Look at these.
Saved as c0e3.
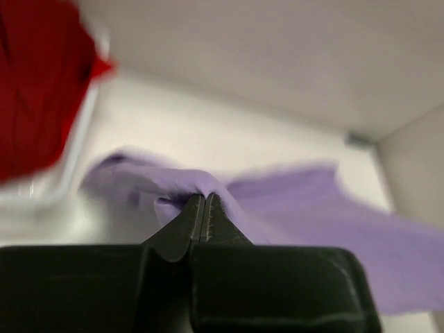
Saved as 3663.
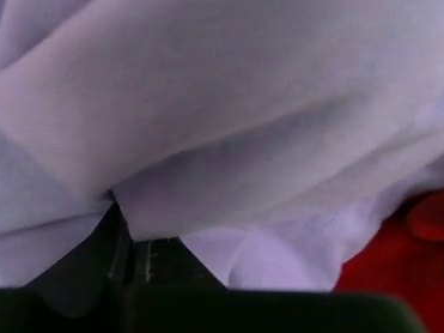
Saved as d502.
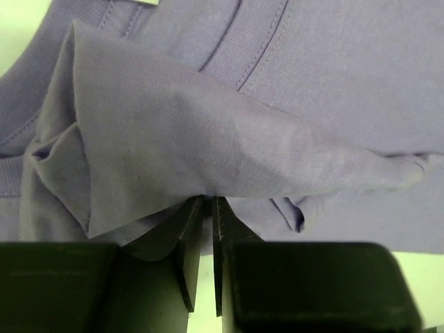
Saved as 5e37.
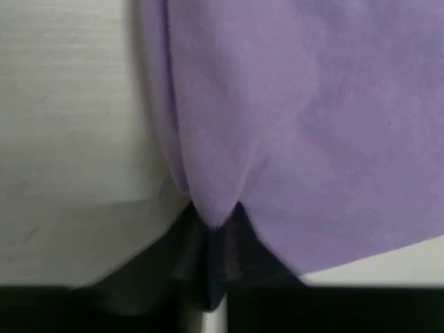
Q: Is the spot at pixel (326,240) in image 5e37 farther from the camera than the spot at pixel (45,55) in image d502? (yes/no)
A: Yes
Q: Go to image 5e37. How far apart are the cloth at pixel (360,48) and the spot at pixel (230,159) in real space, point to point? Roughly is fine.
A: 0.06 m
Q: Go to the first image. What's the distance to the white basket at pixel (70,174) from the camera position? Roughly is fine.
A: 0.40 m
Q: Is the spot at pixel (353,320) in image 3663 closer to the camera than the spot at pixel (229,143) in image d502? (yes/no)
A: Yes
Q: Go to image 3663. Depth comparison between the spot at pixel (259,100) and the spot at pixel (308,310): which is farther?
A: The spot at pixel (259,100)
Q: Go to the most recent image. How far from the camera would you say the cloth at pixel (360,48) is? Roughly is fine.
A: 0.15 m
